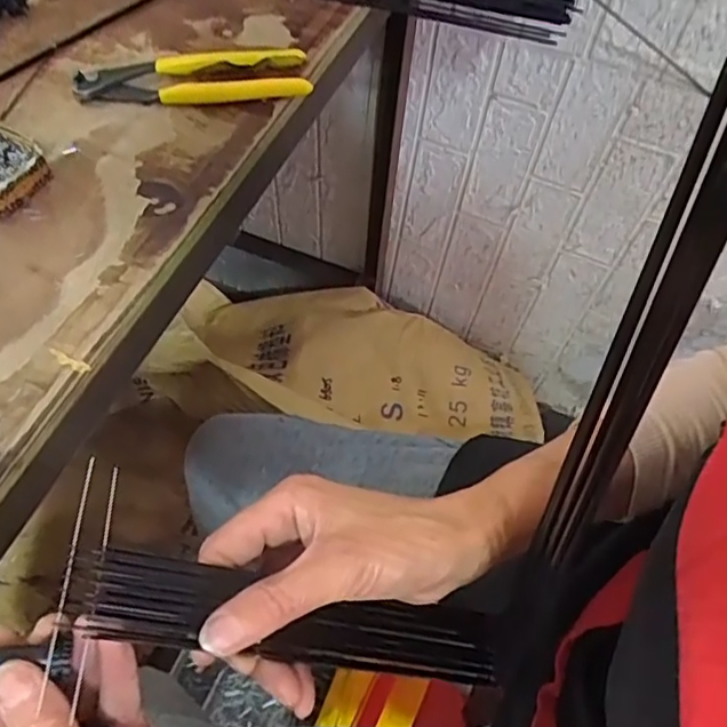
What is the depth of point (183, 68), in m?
0.462
